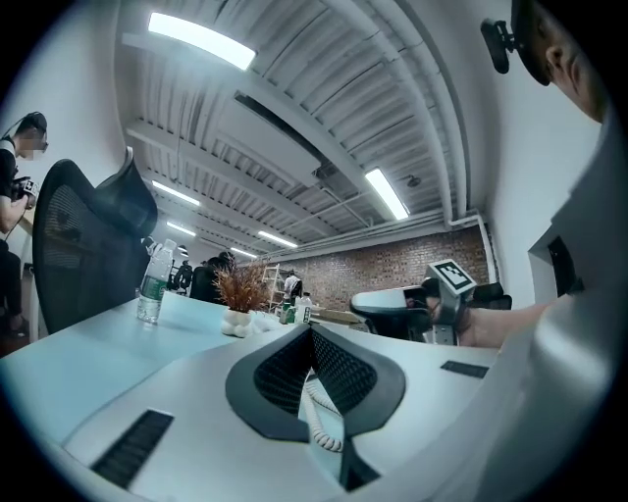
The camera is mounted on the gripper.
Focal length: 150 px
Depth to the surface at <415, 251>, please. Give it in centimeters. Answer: 266.8 centimeters
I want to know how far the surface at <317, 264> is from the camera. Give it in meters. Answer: 4.468 meters
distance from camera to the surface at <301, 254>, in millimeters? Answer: 4738 millimeters
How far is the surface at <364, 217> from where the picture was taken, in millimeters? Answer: 3342 millimeters
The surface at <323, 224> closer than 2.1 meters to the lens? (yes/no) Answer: No
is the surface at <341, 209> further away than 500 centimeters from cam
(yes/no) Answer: No
